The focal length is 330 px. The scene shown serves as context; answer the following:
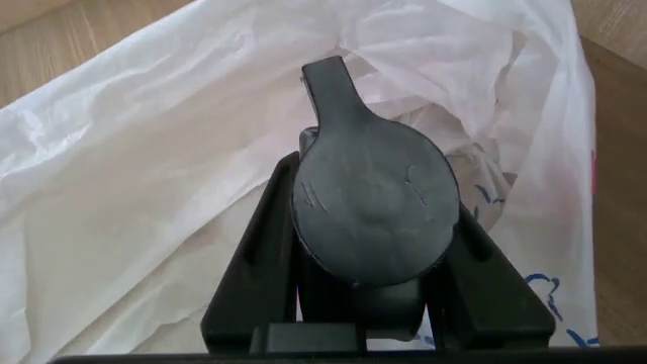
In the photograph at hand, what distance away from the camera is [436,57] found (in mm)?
177

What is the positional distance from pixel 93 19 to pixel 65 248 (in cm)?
29.7

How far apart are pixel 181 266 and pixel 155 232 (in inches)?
0.99

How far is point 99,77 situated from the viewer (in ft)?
0.502

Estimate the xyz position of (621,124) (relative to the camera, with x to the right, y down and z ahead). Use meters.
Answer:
(0.203, -0.036, 0.224)

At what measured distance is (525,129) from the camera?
0.152 m

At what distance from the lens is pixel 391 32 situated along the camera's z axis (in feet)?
0.592

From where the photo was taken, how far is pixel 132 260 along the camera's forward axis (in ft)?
0.604

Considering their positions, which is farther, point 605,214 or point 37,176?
point 605,214

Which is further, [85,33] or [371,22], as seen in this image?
[85,33]

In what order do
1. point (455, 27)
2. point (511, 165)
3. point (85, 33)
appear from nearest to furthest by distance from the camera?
point (455, 27) < point (511, 165) < point (85, 33)

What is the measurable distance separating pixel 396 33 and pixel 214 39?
9.6 centimetres

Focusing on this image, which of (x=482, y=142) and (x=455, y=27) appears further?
(x=482, y=142)

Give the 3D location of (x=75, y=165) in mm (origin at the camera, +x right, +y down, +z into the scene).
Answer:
(-125, -6, 165)

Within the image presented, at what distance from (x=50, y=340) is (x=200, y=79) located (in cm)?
15.7

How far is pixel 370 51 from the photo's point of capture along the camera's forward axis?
0.632 feet

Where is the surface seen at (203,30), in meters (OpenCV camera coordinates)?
(-0.059, -0.072, 0.161)

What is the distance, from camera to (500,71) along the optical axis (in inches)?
5.76

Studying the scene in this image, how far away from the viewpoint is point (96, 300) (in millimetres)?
177

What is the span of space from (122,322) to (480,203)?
0.205 m

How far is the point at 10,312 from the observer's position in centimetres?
16.8

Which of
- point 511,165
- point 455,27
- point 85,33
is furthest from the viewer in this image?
point 85,33

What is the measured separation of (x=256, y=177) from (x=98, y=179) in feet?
0.277
